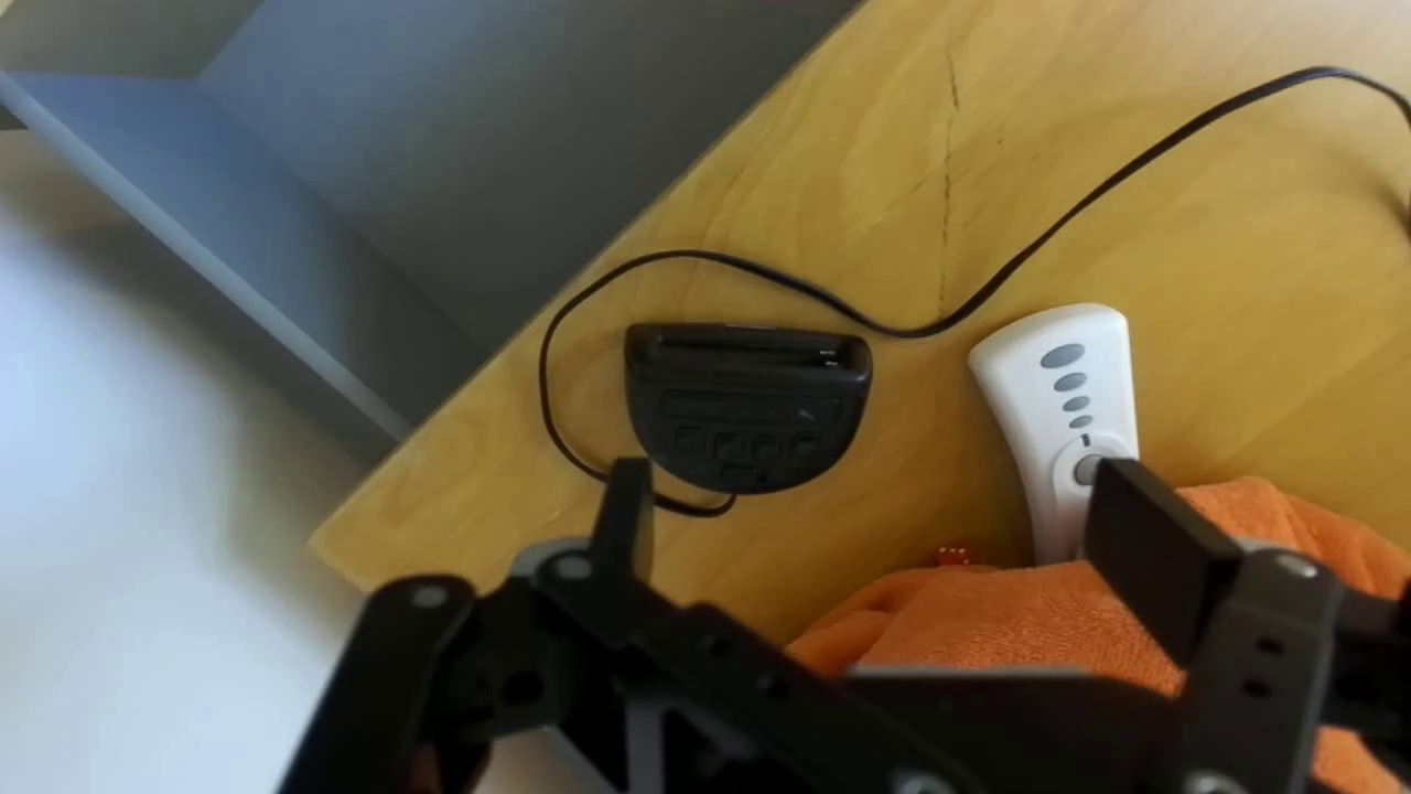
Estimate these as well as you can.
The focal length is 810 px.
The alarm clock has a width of 0.092m.
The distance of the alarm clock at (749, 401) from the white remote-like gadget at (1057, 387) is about 0.125m.
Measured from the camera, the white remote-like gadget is 0.324m away.
